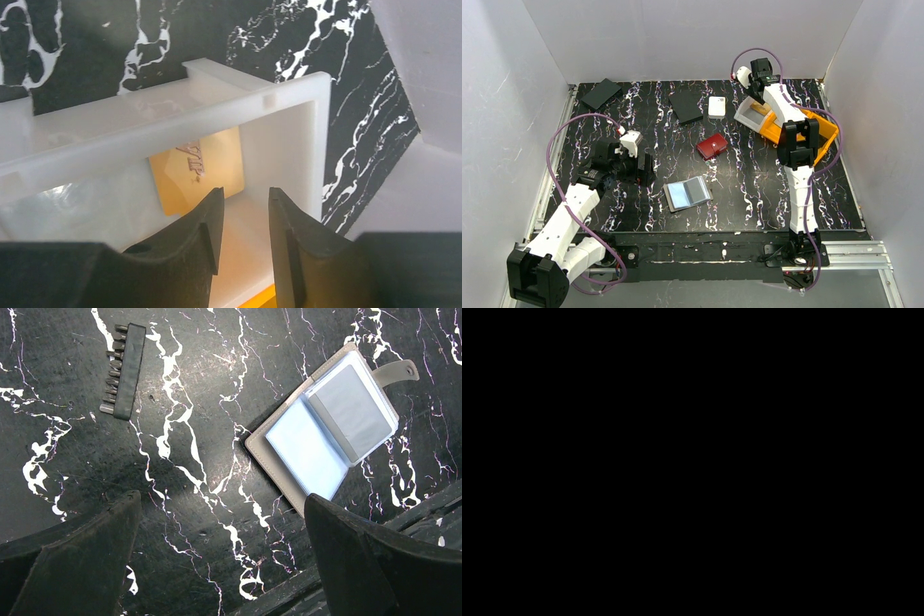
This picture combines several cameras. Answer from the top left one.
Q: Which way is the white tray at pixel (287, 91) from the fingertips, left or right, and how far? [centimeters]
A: My estimate is 2.4 cm right.
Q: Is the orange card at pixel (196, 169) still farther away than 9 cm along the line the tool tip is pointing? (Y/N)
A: N
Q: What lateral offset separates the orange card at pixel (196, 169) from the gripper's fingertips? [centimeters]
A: From here, 2.8 cm left.
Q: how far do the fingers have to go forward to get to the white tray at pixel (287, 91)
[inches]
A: About 0.7 in, forward only.
